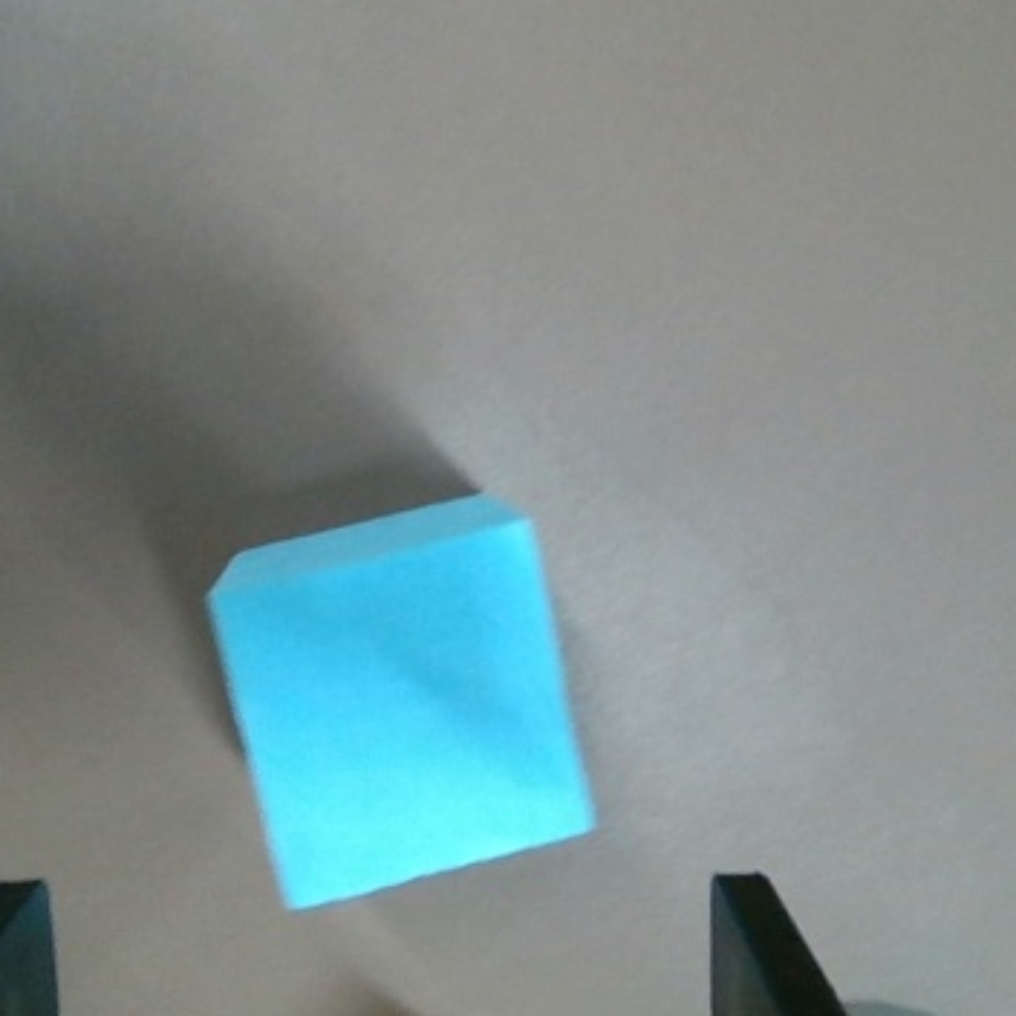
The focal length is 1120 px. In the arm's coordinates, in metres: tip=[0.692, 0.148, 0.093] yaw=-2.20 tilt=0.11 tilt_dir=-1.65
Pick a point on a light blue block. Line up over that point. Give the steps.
Light blue block: pixel (391, 656)
Going straight down, the gripper lands at: (378, 803)
Error right in the image ≈ 0.003 m
Error up in the image ≈ 0.027 m
Image right, in the arm's axes = (cos(yaw), sin(yaw)) = (cos(-2.20), sin(-2.20)) = (-0.589, -0.808)
Image up, in the arm's axes = (-sin(yaw), cos(yaw)) = (0.808, -0.589)
Move = error right × image right + error up × image up = 0.003 × (-0.589, -0.808) + 0.027 × (0.808, -0.589) = (0.020, -0.018) m
Target = tip + move = (0.692, 0.148) + (0.020, -0.018) = (0.712, 0.130) m
Length of the move = √(0.020² + (-0.018)²) = 0.027 m
Lined up already (within 0.02 m)? 0.027 ≥ 0.02, so no
